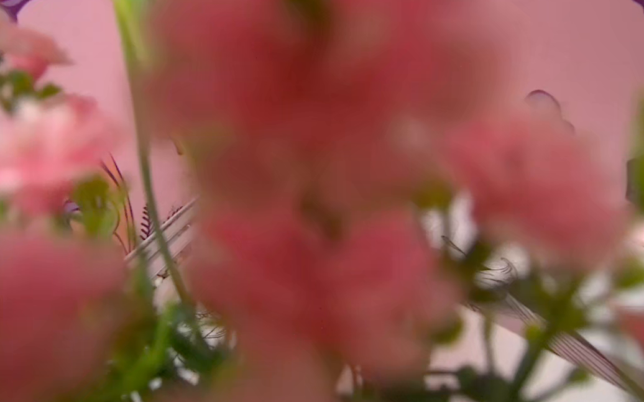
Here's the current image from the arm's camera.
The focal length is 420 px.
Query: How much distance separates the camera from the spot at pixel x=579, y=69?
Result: That's 0.287 m.
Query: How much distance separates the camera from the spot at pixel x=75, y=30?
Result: That's 0.256 m.
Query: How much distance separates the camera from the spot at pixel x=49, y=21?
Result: That's 0.244 m.
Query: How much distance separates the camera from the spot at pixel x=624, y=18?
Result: That's 0.256 m.
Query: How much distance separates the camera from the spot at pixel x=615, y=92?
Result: That's 0.282 m.
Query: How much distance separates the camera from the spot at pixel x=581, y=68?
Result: That's 0.285 m.
